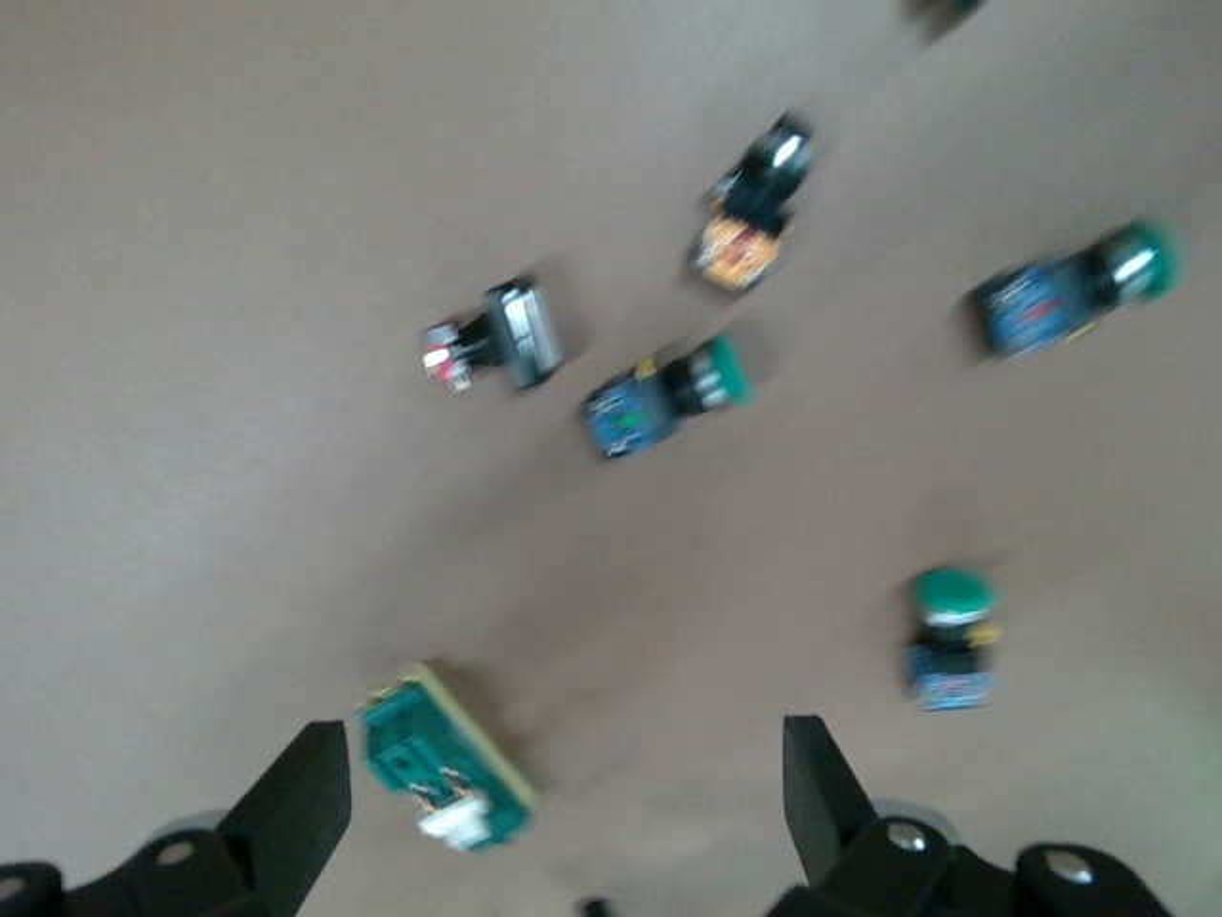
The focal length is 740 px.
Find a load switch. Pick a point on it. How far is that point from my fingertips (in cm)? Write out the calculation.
Where the fingertips would meet: at (566, 730), depth ≈ 16.4 cm
Load switch: at (445, 765), depth ≈ 41.9 cm
Ahead = object depth − fingertip depth = 41.9 − 16.4 = 25.5 cm
Right of the fingertips ≈ -8.6 cm
Down from the fingertips ≈ 11.3 cm
Distance = √(ahead² + right² + down²) = √(25.5² + (-8.6)² + 11.3²) = 29.2 cm
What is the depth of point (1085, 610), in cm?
42.7
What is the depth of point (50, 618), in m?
0.442
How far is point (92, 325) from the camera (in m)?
0.383
